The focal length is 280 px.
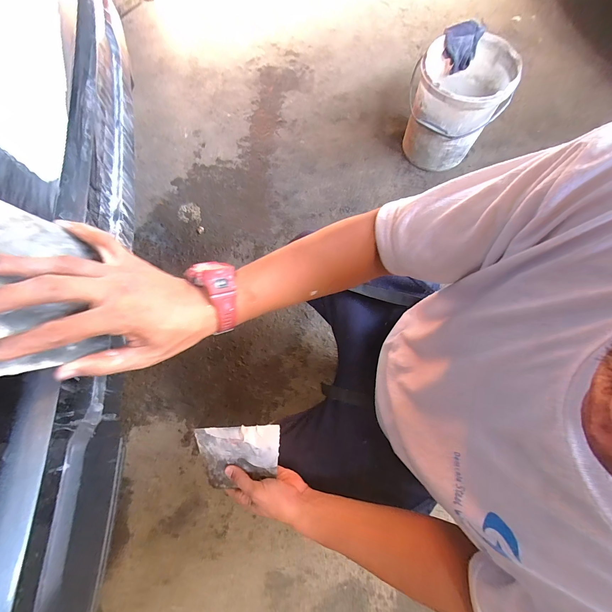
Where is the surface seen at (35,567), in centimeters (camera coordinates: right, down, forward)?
(-28.4, 27.4, 29.8)

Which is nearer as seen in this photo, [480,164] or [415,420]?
[415,420]

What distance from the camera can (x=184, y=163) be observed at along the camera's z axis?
119.6 centimetres

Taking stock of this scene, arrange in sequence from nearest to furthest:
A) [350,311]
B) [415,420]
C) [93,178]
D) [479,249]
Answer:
[479,249], [415,420], [93,178], [350,311]

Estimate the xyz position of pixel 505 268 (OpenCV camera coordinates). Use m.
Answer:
(0.175, -0.033, 0.249)

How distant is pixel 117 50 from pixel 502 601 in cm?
109.9

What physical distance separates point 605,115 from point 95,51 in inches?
68.06

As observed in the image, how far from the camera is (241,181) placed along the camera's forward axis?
3.728 ft

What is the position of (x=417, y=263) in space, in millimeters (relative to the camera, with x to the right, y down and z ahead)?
(121, -46, 308)

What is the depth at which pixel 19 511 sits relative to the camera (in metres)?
0.29

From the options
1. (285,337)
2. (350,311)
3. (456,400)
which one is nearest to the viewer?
(456,400)

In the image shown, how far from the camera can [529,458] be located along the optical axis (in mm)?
218

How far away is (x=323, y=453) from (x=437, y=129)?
105.9cm

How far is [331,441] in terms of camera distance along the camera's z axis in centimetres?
51.4

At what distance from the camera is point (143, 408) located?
879 mm

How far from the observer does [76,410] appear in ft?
1.21

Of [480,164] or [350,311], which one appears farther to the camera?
[480,164]

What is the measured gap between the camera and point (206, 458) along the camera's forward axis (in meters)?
0.48

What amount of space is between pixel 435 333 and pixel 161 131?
1414 millimetres

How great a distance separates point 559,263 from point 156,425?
1.00 metres

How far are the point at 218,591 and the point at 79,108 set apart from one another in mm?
1096

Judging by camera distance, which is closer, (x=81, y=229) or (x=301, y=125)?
(x=81, y=229)

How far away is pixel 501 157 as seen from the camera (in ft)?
3.44
